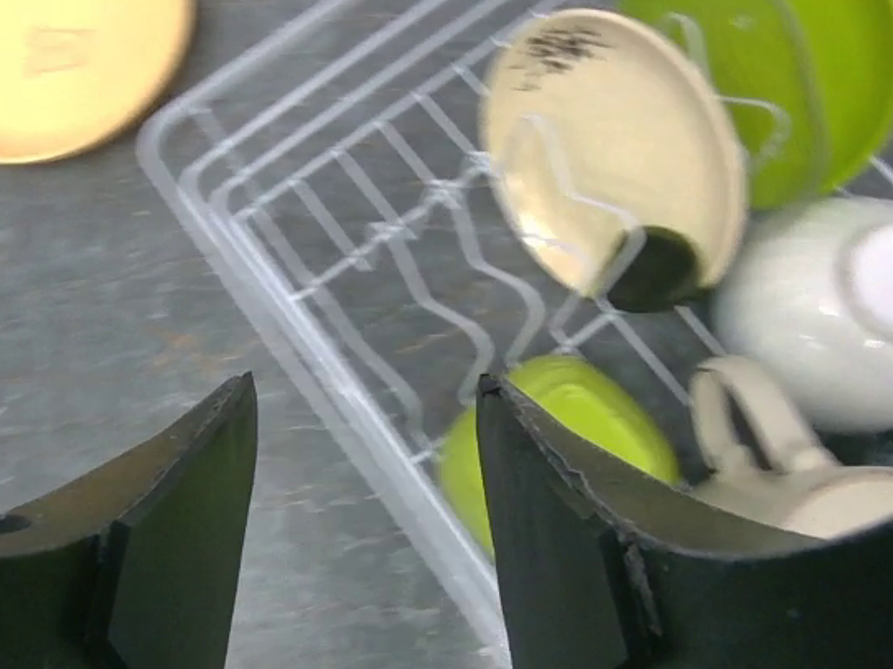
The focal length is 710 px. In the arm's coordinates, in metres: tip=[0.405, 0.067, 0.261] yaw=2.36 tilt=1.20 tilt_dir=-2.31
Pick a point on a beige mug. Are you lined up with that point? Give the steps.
Beige mug: pixel (821, 498)
Going straight down, the gripper lands at: (417, 480)
Offset right in the picture: about 0.140 m
Offset up in the picture: about -0.018 m
Picture right, in the arm's axes = (cos(yaw), sin(yaw)) = (cos(2.36), sin(2.36)) = (-0.710, 0.704)
Picture up, in the arm's axes = (-sin(yaw), cos(yaw)) = (-0.704, -0.710)
Move = offset right * picture right + offset up * picture up = 0.140 * (-0.710, 0.704) + (-0.018) * (-0.704, -0.710) = (-0.087, 0.111) m
Target = tip + move = (0.405, 0.067) + (-0.087, 0.111) = (0.318, 0.178) m
Length of the move = sqrt((-0.087)^2 + 0.111^2) = 0.141 m
Lined up (within 0.02 m)? 0.141 >= 0.02, so no
